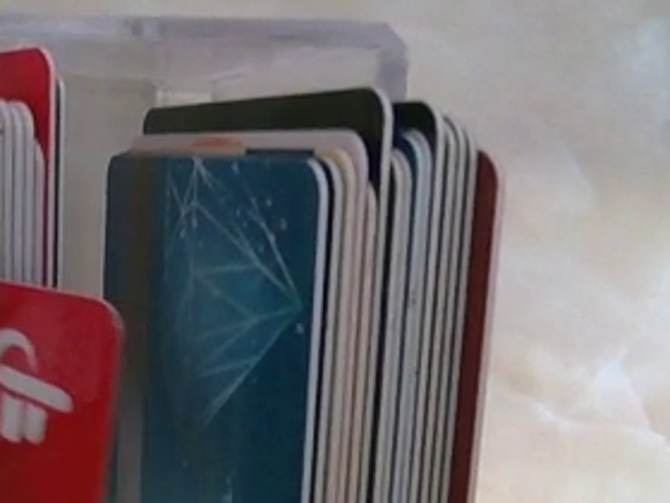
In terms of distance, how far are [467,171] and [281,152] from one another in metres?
0.016

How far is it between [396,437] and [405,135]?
0.026 metres

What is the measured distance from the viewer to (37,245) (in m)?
0.089

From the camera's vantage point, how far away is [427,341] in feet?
0.266

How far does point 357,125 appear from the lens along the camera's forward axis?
80 mm

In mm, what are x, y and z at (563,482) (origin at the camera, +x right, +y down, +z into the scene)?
(39, 40, 169)

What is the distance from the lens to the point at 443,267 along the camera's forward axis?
8.0 cm

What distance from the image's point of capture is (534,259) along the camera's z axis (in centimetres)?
16.4

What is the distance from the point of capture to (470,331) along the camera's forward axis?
0.271 feet

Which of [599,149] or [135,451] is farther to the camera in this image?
[599,149]

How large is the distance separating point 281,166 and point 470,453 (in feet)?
0.099

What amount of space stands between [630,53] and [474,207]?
9.4 cm

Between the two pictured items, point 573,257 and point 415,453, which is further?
point 573,257

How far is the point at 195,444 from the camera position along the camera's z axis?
0.088 meters

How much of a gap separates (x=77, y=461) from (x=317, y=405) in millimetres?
21

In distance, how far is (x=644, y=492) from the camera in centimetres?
17.2

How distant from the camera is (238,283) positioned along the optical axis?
83mm

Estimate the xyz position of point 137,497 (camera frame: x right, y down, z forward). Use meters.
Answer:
(-0.020, 0.025, 0.094)

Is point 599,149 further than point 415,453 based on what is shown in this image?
Yes

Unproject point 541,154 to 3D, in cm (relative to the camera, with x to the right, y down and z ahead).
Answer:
(3.3, -1.6, 16.2)

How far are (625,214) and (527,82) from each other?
0.028m
